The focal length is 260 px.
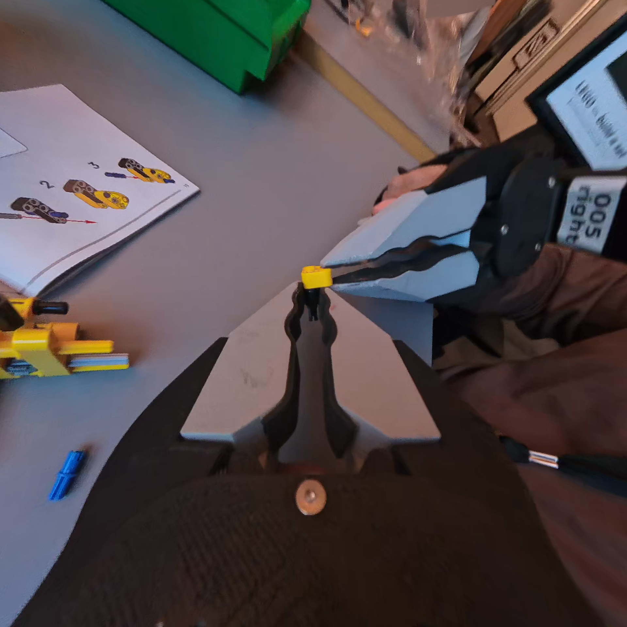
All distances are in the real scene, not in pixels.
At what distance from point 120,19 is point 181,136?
0.136m

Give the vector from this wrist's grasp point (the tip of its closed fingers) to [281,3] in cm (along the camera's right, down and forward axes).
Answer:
(-4.0, -37.7, 18.0)

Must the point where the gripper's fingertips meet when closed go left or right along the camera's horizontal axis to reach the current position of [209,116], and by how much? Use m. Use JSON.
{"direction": "left", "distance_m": 0.092}

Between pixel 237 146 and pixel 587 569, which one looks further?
pixel 237 146

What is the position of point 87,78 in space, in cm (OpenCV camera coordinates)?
(-15.9, -16.5, 18.5)

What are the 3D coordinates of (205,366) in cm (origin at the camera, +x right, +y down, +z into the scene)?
(-3.4, 1.7, 8.4)

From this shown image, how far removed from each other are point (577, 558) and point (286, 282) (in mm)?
239

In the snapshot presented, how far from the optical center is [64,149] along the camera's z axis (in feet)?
0.503

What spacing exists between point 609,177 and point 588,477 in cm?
18.9

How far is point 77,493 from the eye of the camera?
0.101m

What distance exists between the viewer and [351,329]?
100mm

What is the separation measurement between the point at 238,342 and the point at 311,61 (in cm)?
47.9

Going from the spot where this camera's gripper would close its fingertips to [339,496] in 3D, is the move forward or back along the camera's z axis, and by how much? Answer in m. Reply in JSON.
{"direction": "back", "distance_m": 0.102}

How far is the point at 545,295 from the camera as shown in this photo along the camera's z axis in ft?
1.060

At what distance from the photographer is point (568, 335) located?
32.1cm

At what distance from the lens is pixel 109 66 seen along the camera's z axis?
0.200 metres

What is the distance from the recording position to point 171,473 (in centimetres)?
5.7

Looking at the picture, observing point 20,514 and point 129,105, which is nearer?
point 20,514

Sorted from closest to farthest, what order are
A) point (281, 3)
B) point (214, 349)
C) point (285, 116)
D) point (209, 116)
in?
1. point (214, 349)
2. point (209, 116)
3. point (285, 116)
4. point (281, 3)

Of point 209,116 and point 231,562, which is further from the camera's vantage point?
point 209,116

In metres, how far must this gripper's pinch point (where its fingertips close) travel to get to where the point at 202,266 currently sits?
0.074

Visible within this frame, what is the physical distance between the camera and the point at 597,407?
201 mm

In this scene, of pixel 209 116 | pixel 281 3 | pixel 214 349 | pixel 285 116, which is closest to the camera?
pixel 214 349

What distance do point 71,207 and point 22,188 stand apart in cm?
2.0

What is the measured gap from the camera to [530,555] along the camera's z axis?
0.046 metres

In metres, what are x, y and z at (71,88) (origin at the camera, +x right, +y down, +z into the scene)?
(-0.162, -0.151, 0.176)

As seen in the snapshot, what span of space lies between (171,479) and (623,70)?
2.570ft
